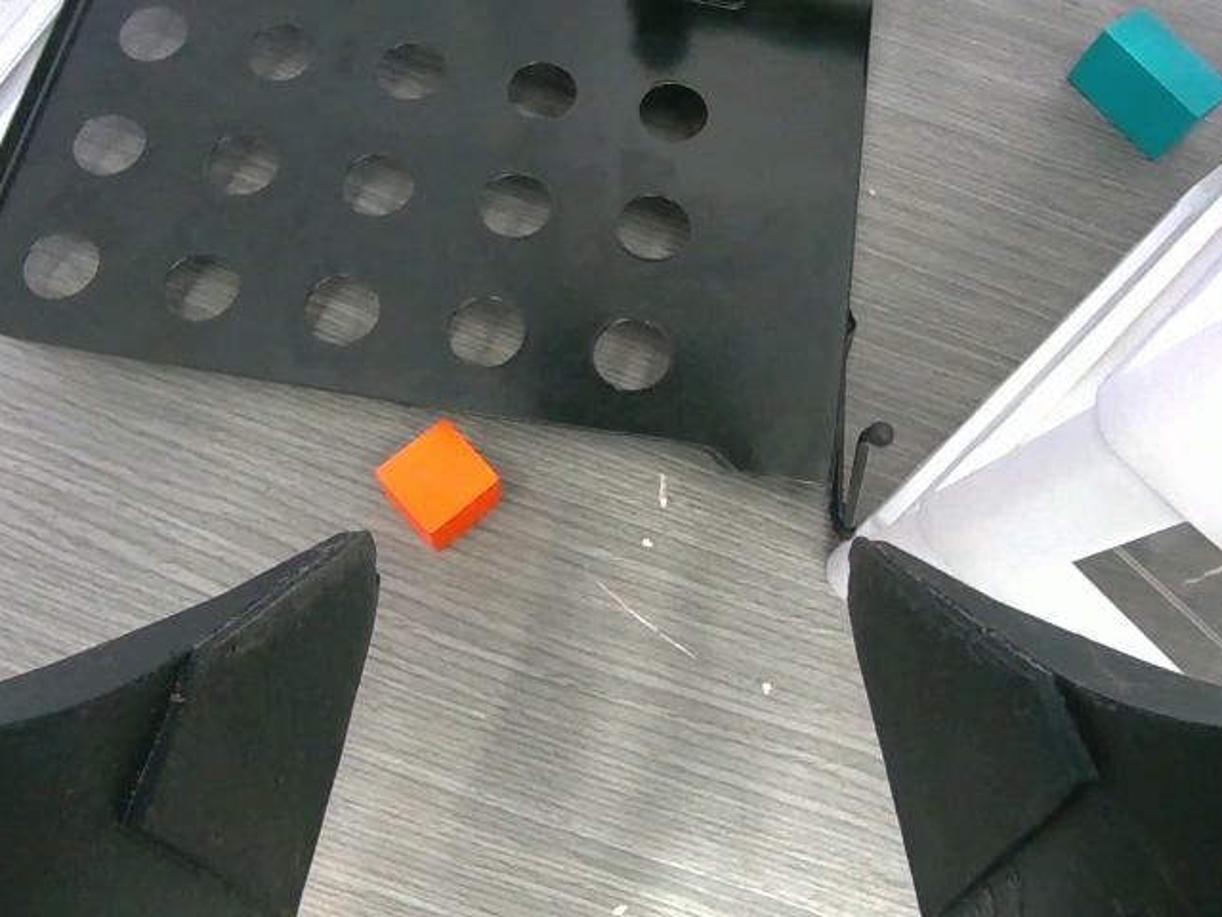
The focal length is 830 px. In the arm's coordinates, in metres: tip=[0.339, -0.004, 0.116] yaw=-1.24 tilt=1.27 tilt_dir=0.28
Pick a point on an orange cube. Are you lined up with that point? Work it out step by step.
Orange cube: at (442, 482)
Where the gripper would land if it went straight down: (570, 653)
Offset right in the image ~ -0.038 m
Offset up in the image ~ 0.041 m
Image right, in the arm's axes = (cos(yaw), sin(yaw)) = (cos(-1.24), sin(-1.24)) = (0.325, -0.946)
Image up, in the arm's axes = (-sin(yaw), cos(yaw)) = (0.946, 0.325)
Move = offset right * image right + offset up * image up = -0.038 * (0.325, -0.946) + 0.041 * (0.946, 0.325) = (0.026, 0.049) m
Goal = tip + move = (0.339, -0.004) + (0.026, 0.049) = (0.365, 0.045) m
Length of the move = sqrt(0.026**2 + 0.049**2) = 0.055 m
Lined up (within 0.02 m)? 0.055 >= 0.02, so no
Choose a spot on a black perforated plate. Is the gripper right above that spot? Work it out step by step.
Black perforated plate: at (459, 205)
Where the gripper would land if it went straight down: (570, 653)
Offset right in the image ~ -0.041 m
Offset up in the image ~ 0.145 m
Image right, in the arm's axes = (cos(yaw), sin(yaw)) = (cos(-1.24), sin(-1.24)) = (0.325, -0.946)
Image up, in the arm's axes = (-sin(yaw), cos(yaw)) = (0.946, 0.325)
Move = offset right * image right + offset up * image up = -0.041 * (0.325, -0.946) + 0.145 * (0.946, 0.325) = (0.124, 0.086) m
Goal = tip + move = (0.339, -0.004) + (0.124, 0.086) = (0.463, 0.082) m
Length of the move = sqrt(0.124**2 + 0.086**2) = 0.151 m
Lined up (within 0.02 m)? 0.151 >= 0.02, so no
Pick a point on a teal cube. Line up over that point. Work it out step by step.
Teal cube: at (1144, 77)
Where the gripper would land if it went straight down: (570, 653)
Offset right in the image ~ 0.212 m
Offset up in the image ~ 0.214 m
Image right, in the arm's axes = (cos(yaw), sin(yaw)) = (cos(-1.24), sin(-1.24)) = (0.325, -0.946)
Image up, in the arm's axes = (-sin(yaw), cos(yaw)) = (0.946, 0.325)
Move = offset right * image right + offset up * image up = 0.212 * (0.325, -0.946) + 0.214 * (0.946, 0.325) = (0.271, -0.131) m
Goal = tip + move = (0.339, -0.004) + (0.271, -0.131) = (0.610, -0.135) m
Length of the move = sqrt(0.271**2 + (-0.131)**2) = 0.301 m
Lined up already (within 0.02 m)? 0.301 >= 0.02, so no
